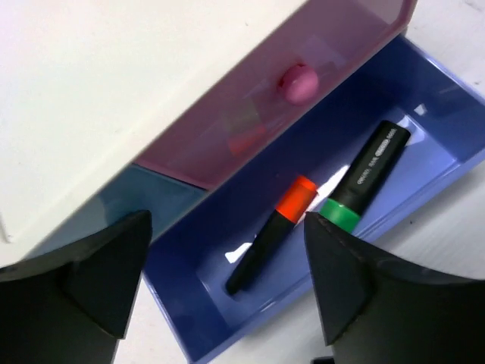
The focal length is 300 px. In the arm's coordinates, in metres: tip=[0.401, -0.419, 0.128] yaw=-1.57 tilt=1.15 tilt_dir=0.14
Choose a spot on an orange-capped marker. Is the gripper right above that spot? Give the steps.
Orange-capped marker: pixel (272, 236)
Spot straight below the gripper: (267, 232)
Offset right in the picture ≈ 0.005 m
Offset up in the picture ≈ -0.003 m
Picture right, in the arm's axes = (cos(yaw), sin(yaw)) = (cos(-1.57), sin(-1.57)) = (0.001, -1.000)
Picture up, in the arm's axes = (-sin(yaw), cos(yaw)) = (1.000, 0.001)
Move = offset right · picture right + offset up · picture up = 0.005 · (0.001, -1.000) + (-0.003) · (1.000, 0.001) = (-0.003, -0.005) m
Goal = tip + move = (0.401, -0.419) + (-0.003, -0.005) = (0.398, -0.424) m
Length of the move = √((-0.003)² + (-0.005)²) = 0.006 m
Lined up (within 0.02 m)? 0.006 < 0.02, so yes
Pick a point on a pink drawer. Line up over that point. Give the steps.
Pink drawer: pixel (250, 113)
Spot straight below the gripper: (267, 232)
Offset right in the picture ≈ 0.017 m (measured in the arm's xy plane; from this camera angle, the point appears left of the landing spot)
Offset up in the picture ≈ 0.049 m
Picture right, in the arm's axes = (cos(yaw), sin(yaw)) = (cos(-1.57), sin(-1.57)) = (0.001, -1.000)
Picture up, in the arm's axes = (-sin(yaw), cos(yaw)) = (1.000, 0.001)
Move = offset right · picture right + offset up · picture up = 0.017 · (0.001, -1.000) + 0.049 · (1.000, 0.001) = (0.049, -0.017) m
Goal = tip + move = (0.401, -0.419) + (0.049, -0.017) = (0.450, -0.436) m
Length of the move = √(0.049² + (-0.017)²) = 0.052 m
Already lined up (within 0.02 m)? 0.052 ≥ 0.02, so no
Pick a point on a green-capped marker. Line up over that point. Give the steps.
Green-capped marker: pixel (364, 178)
Spot straight below the gripper: (267, 232)
Offset right in the picture ≈ 0.075 m
Offset up in the picture ≈ 0.036 m
Picture right, in the arm's axes = (cos(yaw), sin(yaw)) = (cos(-1.57), sin(-1.57)) = (0.001, -1.000)
Picture up, in the arm's axes = (-sin(yaw), cos(yaw)) = (1.000, 0.001)
Move = offset right · picture right + offset up · picture up = 0.075 · (0.001, -1.000) + 0.036 · (1.000, 0.001) = (0.036, -0.075) m
Goal = tip + move = (0.401, -0.419) + (0.036, -0.075) = (0.437, -0.494) m
Length of the move = √(0.036² + (-0.075)²) = 0.083 m
Already lined up (within 0.02 m)? 0.083 ≥ 0.02, so no
